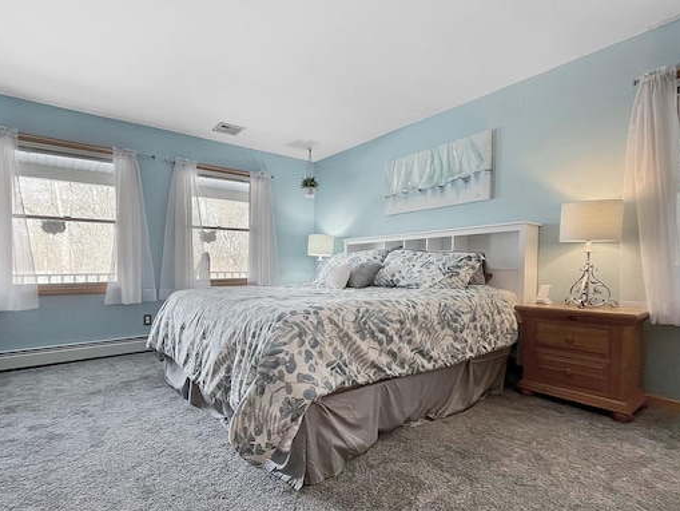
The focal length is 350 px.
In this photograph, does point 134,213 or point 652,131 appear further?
point 134,213

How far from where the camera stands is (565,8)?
2.18 metres

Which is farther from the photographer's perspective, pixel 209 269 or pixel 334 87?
pixel 209 269

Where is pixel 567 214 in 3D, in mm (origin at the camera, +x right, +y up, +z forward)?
(1530, 272, 2418)

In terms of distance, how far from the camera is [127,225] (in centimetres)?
362

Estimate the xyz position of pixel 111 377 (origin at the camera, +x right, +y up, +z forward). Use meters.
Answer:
(-1.88, -1.01, 2.86)

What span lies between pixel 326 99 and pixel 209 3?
138 centimetres

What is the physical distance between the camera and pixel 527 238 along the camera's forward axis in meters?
2.74

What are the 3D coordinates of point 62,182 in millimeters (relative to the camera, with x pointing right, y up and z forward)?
(-2770, 721, 3498)

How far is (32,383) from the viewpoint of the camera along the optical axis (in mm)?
2700

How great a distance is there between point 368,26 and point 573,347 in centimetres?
244

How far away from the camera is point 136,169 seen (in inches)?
147

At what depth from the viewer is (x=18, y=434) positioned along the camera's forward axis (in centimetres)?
186

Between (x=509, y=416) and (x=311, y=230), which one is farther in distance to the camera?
(x=311, y=230)

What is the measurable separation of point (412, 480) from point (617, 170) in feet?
8.14

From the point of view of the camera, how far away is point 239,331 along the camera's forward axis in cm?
172

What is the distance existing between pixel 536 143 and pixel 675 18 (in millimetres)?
1002

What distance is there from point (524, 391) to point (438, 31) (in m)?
2.52

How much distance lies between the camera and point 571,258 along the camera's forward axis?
2.71 m

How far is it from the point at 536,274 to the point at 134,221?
3.84 metres

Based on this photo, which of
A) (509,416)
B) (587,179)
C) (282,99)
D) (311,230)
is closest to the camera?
(509,416)

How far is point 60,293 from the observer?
3.39 m

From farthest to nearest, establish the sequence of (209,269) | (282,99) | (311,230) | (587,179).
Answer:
(311,230), (209,269), (282,99), (587,179)
